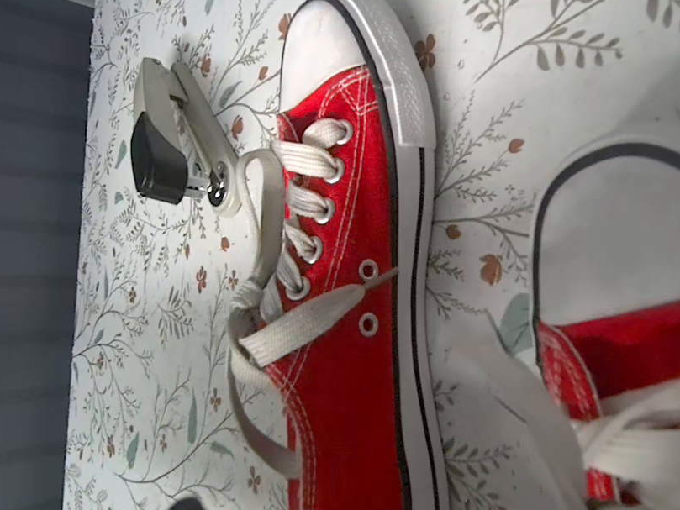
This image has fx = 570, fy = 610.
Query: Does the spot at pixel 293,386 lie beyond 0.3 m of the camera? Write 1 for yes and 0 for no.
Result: 0
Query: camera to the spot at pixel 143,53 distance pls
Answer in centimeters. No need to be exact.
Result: 54 cm.
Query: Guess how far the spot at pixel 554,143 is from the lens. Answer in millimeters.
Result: 203 mm.
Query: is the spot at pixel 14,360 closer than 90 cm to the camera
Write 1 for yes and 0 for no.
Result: 1
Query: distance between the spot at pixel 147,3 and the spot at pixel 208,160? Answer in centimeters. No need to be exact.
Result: 24 cm.
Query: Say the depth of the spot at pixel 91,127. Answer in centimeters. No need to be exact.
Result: 64 cm.
